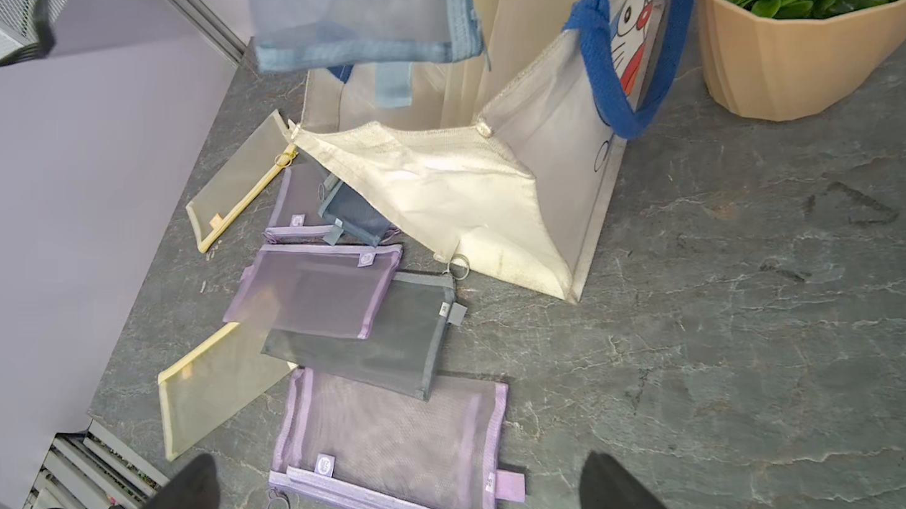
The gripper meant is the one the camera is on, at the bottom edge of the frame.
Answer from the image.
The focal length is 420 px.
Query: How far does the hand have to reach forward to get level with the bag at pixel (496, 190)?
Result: 19.9 cm
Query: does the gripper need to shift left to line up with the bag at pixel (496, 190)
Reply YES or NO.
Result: NO
